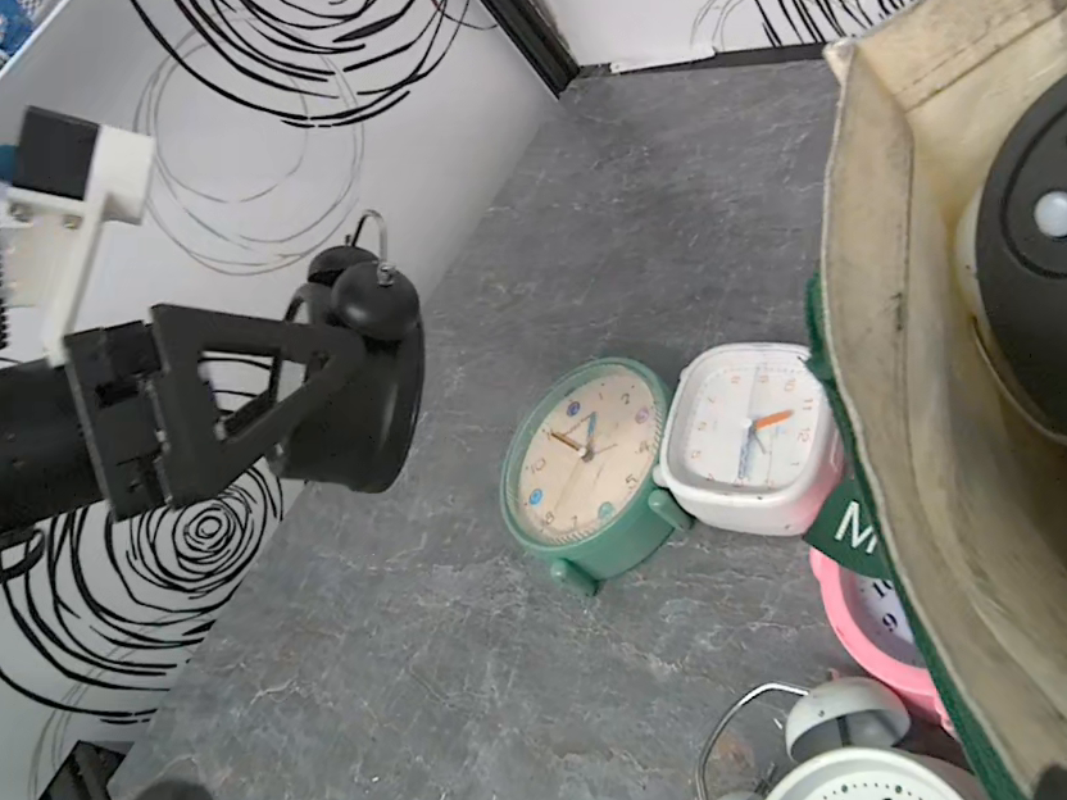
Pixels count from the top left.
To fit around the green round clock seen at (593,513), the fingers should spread 11 cm.
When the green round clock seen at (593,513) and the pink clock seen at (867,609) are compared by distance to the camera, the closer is the pink clock.
